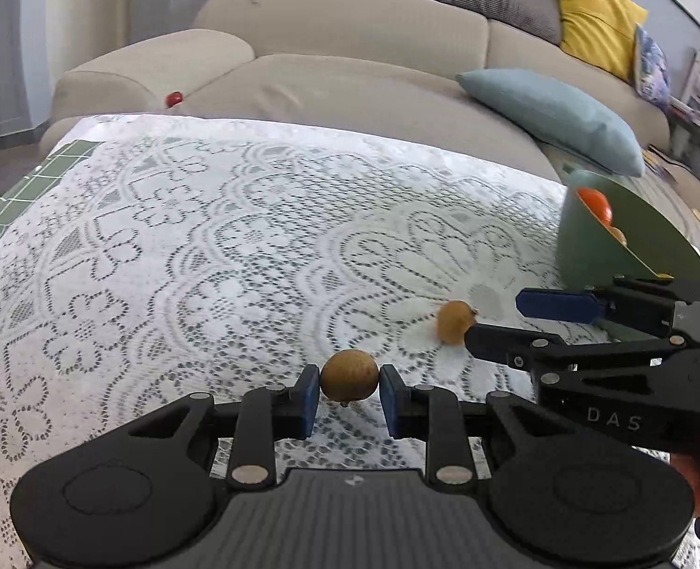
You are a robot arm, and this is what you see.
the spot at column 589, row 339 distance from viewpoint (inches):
9.1
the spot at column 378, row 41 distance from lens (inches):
35.8
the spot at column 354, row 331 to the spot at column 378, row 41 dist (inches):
42.1
